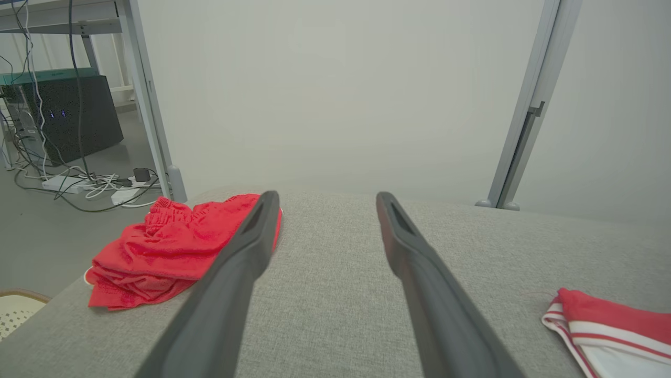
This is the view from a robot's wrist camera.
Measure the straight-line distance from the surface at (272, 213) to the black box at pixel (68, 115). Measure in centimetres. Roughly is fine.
181 centimeters.

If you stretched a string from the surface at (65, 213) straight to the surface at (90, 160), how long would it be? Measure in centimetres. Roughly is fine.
45 centimeters.

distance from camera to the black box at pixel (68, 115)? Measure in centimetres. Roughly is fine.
124 centimeters.

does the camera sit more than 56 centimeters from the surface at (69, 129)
Yes.

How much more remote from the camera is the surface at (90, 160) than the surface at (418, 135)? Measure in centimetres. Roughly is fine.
75 centimeters.

